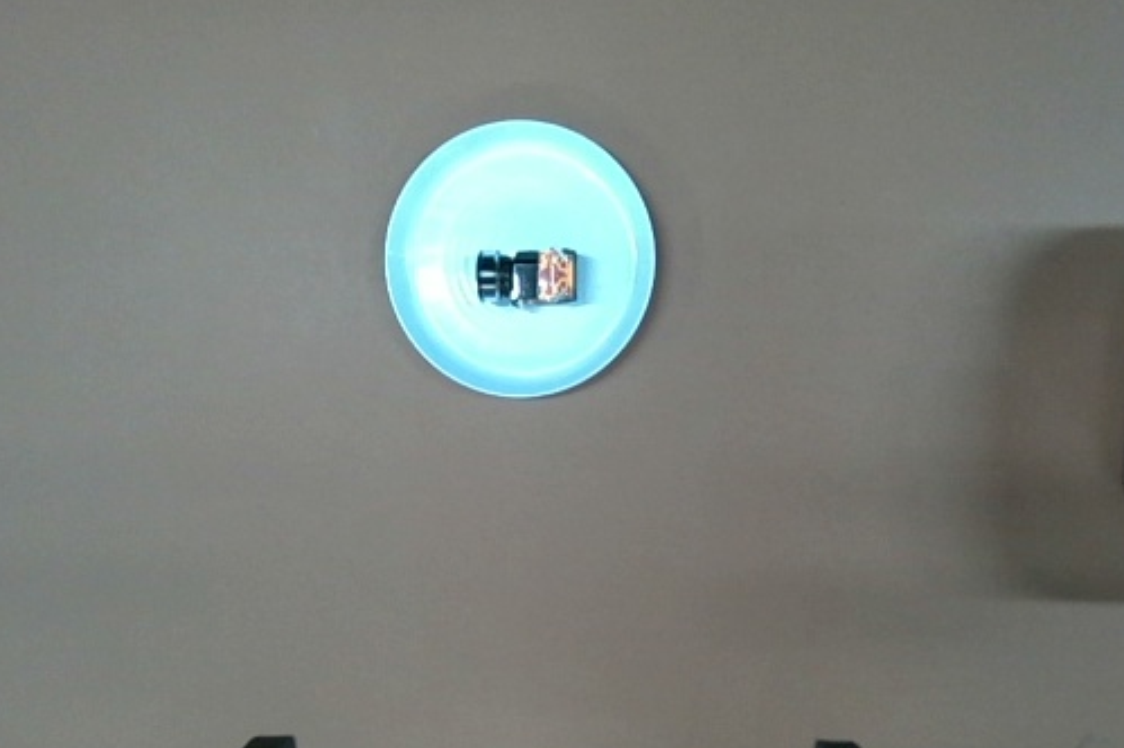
camera-to-light blue plate distance (centimeters)	60
the light blue plate breadth (centimeters)	18
